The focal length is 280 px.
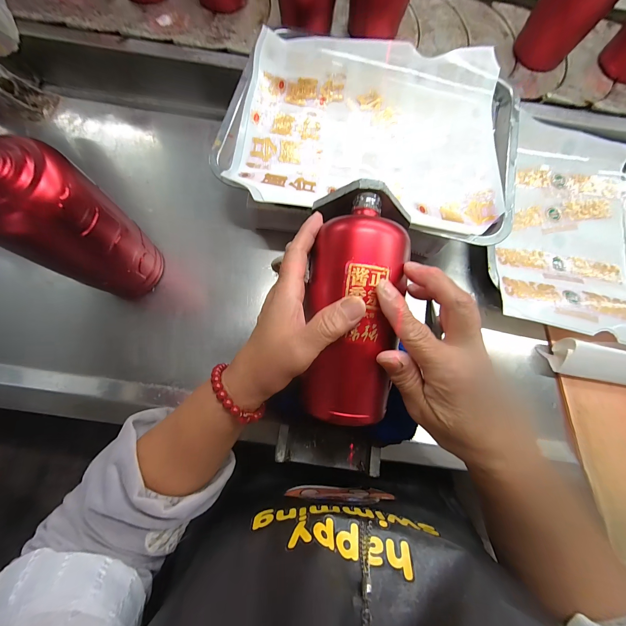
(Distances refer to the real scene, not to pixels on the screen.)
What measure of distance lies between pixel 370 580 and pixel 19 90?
0.682 metres

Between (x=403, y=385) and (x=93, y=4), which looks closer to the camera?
(x=403, y=385)

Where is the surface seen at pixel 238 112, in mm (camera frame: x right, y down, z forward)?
(-90, -244, 339)

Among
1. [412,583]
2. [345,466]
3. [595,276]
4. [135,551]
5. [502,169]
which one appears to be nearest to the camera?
[412,583]

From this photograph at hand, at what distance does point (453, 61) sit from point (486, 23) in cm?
16.6

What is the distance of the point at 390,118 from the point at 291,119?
12.8 cm

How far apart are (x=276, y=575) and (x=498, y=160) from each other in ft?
1.504

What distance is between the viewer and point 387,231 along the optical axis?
228 millimetres

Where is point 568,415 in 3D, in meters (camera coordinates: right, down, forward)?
(0.296, 0.119, 0.325)

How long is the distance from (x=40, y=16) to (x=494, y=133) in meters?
0.648

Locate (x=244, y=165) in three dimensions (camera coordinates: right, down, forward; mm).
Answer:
(-81, -175, 330)

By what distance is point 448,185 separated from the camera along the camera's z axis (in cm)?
33.8

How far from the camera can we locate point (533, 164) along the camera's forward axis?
41.2 centimetres

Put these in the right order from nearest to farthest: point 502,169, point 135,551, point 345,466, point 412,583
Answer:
1. point 412,583
2. point 135,551
3. point 345,466
4. point 502,169

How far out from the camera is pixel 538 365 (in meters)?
0.344

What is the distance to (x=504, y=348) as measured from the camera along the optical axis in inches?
13.31

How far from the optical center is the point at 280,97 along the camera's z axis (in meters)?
0.360

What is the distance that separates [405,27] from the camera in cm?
42.6

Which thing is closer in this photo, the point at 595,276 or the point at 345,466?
the point at 345,466

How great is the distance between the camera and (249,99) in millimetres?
343

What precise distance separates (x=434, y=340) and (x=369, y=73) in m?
0.378

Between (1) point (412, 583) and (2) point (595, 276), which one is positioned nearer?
(1) point (412, 583)

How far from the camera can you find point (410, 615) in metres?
0.173
